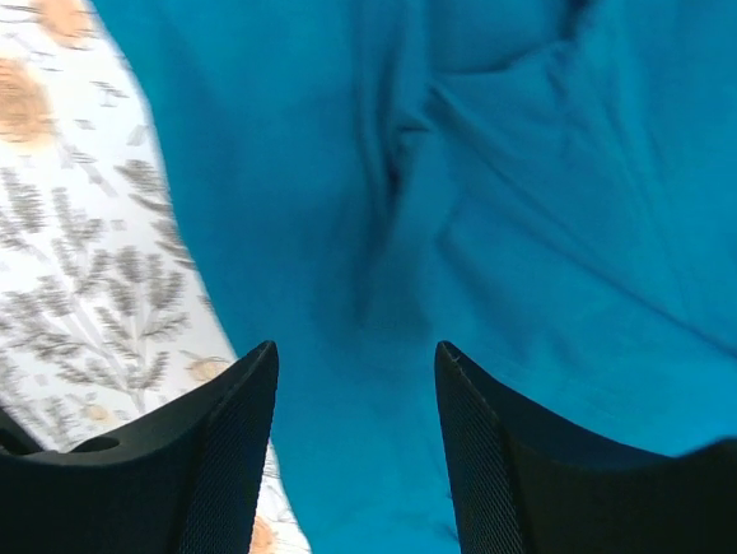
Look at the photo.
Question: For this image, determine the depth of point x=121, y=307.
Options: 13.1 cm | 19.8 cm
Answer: 19.8 cm

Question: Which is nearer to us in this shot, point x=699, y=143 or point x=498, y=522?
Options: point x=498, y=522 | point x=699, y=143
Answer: point x=498, y=522

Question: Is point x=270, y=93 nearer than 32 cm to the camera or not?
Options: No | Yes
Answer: Yes

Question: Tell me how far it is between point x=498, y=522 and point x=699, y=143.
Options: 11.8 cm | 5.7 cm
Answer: 11.8 cm

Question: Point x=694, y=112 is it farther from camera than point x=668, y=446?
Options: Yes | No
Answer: No

